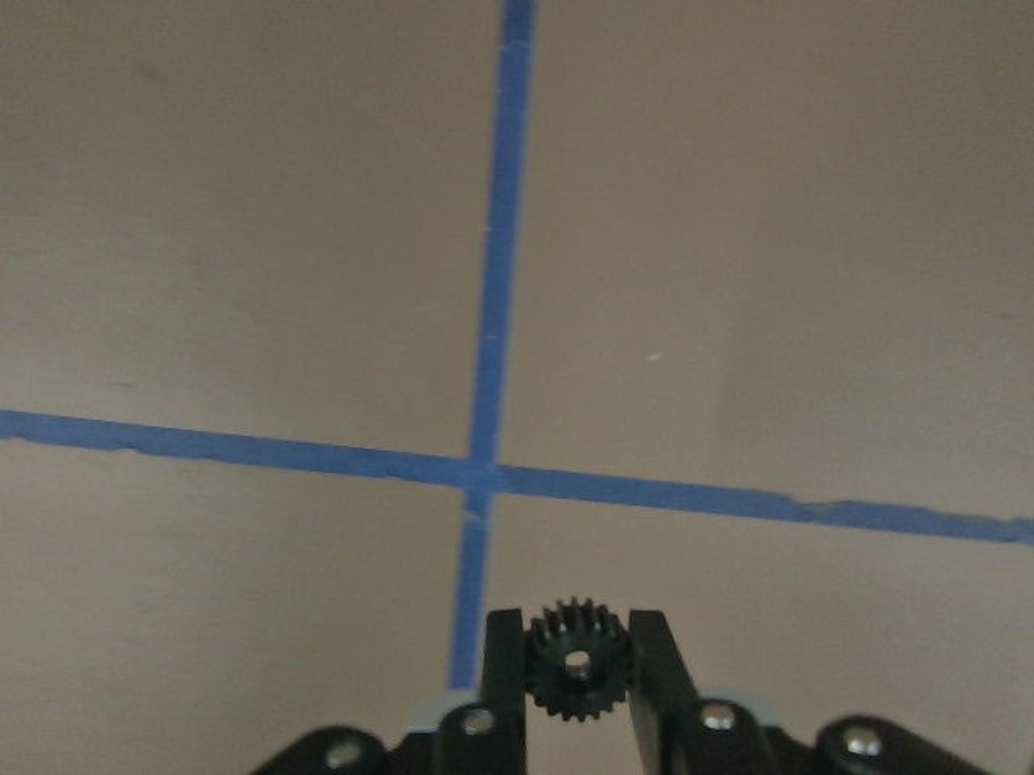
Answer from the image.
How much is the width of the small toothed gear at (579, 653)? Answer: 1.9 cm
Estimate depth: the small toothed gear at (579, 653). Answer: 14.3 cm
